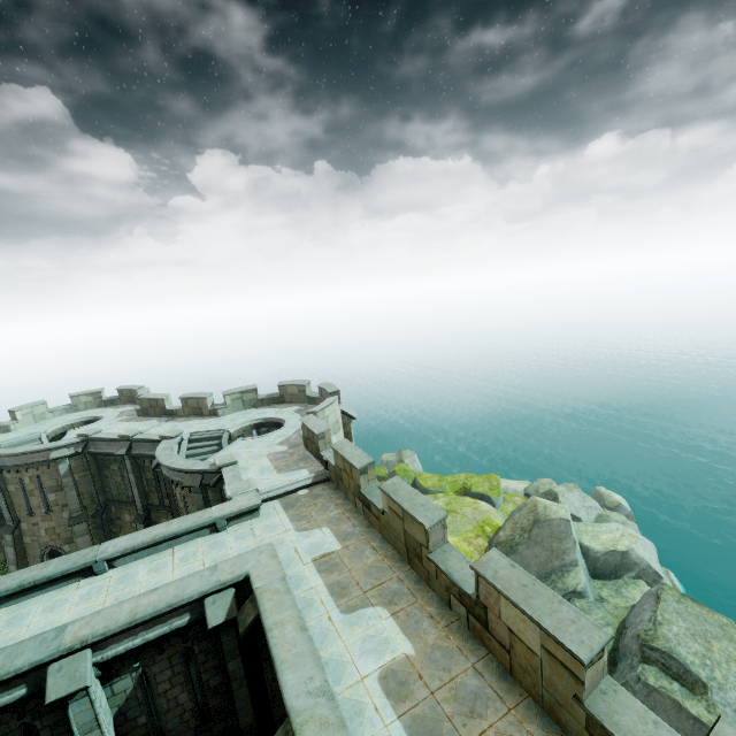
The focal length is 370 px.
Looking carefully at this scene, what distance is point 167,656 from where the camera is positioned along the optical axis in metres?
9.23

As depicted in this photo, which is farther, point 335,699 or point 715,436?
point 715,436

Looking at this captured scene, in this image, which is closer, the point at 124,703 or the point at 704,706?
the point at 124,703

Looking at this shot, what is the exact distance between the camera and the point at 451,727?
6.20 meters

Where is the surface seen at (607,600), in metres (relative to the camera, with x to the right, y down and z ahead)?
(12.73, 12.36, 19.53)

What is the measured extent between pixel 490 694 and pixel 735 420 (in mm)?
90954

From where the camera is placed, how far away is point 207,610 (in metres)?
9.02

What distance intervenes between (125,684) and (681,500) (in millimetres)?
55990

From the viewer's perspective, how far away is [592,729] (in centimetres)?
542

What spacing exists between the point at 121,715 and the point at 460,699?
837cm

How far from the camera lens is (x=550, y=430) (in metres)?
72.2

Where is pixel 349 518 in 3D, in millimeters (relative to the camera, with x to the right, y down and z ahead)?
(-634, 5018, 12305)

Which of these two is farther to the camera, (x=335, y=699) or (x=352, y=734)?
(x=335, y=699)

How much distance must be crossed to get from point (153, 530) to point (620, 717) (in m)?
12.4

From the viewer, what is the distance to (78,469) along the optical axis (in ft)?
75.4

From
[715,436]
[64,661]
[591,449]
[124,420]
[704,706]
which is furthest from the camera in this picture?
[715,436]

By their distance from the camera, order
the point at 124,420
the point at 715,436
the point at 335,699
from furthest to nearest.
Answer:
1. the point at 715,436
2. the point at 124,420
3. the point at 335,699

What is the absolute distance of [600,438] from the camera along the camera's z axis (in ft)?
224

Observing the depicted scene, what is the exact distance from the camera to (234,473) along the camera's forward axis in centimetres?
1545

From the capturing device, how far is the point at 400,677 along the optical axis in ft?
23.2

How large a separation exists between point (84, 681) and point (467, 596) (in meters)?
8.26

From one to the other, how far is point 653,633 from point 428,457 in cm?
5021

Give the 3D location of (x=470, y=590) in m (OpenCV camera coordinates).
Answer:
(2.14, 4.62, 7.64)
